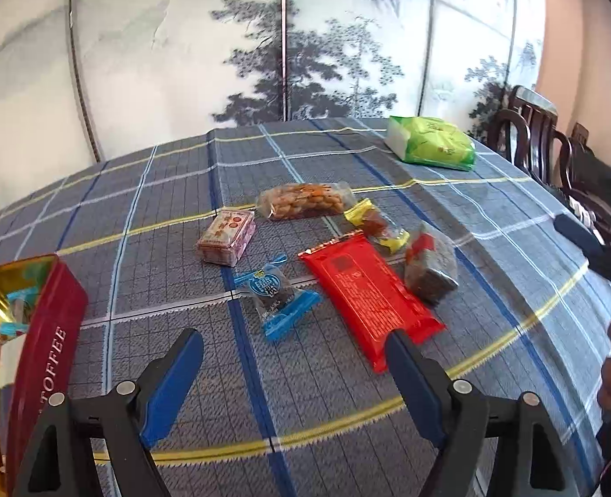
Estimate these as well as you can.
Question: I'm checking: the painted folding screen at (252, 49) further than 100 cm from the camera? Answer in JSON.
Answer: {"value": false}

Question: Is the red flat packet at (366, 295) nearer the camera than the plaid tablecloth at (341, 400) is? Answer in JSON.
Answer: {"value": false}

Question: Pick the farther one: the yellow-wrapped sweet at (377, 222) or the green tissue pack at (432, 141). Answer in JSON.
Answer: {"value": "green tissue pack"}

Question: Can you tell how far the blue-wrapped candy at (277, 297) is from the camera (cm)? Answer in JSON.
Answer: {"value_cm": 17.2}

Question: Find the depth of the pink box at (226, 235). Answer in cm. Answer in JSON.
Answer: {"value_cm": 20.5}

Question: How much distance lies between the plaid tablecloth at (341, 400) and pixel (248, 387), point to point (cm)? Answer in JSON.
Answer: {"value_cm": 5.6}

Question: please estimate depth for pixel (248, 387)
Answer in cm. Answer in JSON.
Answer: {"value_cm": 14.3}

